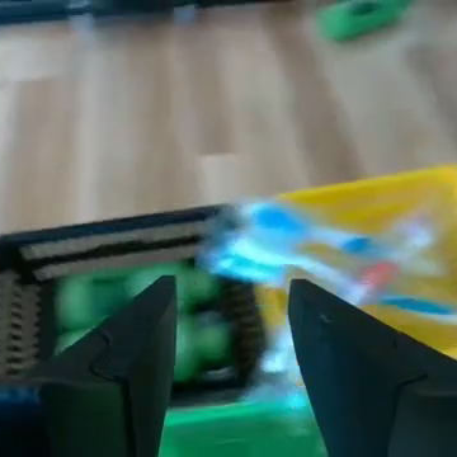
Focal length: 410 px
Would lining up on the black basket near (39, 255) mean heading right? No.
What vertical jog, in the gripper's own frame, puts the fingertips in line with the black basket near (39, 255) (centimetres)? 4.9 cm down.
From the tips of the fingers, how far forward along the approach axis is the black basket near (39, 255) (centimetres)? 14.5 cm.
